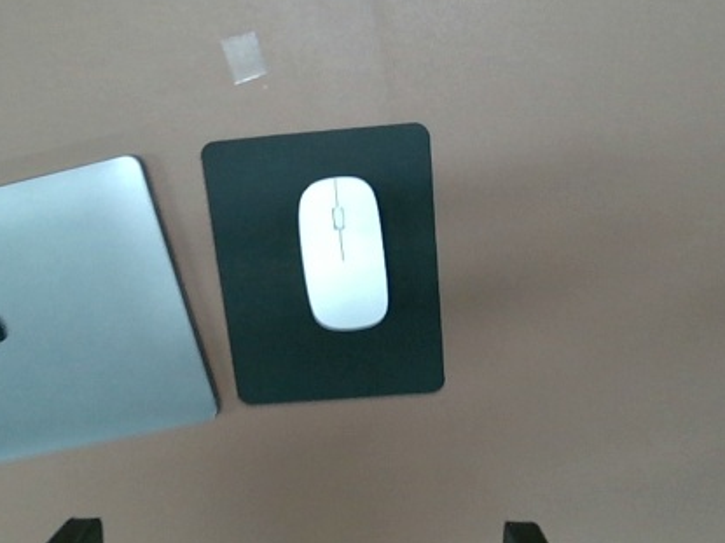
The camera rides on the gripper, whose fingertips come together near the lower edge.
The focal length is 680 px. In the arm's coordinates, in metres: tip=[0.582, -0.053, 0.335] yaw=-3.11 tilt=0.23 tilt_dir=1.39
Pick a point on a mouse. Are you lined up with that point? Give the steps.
Mouse: pixel (339, 217)
Going straight down, the gripper lands at: (354, 224)
Error right in the picture: about -0.010 m
Error up in the picture: about 0.007 m
Picture right, in the arm's axes = (cos(yaw), sin(yaw)) = (cos(-3.11), sin(-3.11)) = (-1.000, -0.032)
Picture up, in the arm's axes = (-sin(yaw), cos(yaw)) = (0.032, -1.000)
Move = error right * picture right + error up * picture up = -0.010 * (-1.000, -0.032) + 0.007 * (0.032, -1.000) = (0.010, -0.007) m
Goal = tip + move = (0.582, -0.053) + (0.010, -0.007) = (0.592, -0.060) m
Distance to move = sqrt(0.010^2 + (-0.007)^2) = 0.012 m
Lined up (within 0.02 m)? 0.012 < 0.02, so yes
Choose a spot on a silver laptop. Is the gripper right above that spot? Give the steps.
Silver laptop: pixel (6, 322)
Going straight down, the gripper lands at: (354, 224)
Error right in the picture: about -0.267 m
Error up in the picture: about -0.073 m
Picture right, in the arm's axes = (cos(yaw), sin(yaw)) = (cos(-3.11), sin(-3.11)) = (-1.000, -0.032)
Picture up, in the arm's axes = (-sin(yaw), cos(yaw)) = (0.032, -1.000)
Move = error right * picture right + error up * picture up = -0.267 * (-1.000, -0.032) + (-0.073) * (0.032, -1.000) = (0.265, 0.082) m
Goal = tip + move = (0.582, -0.053) + (0.265, 0.082) = (0.847, 0.029) m
Distance to move = sqrt(0.265^2 + 0.082^2) = 0.277 m
Lined up (within 0.02 m)? 0.277 >= 0.02, so no
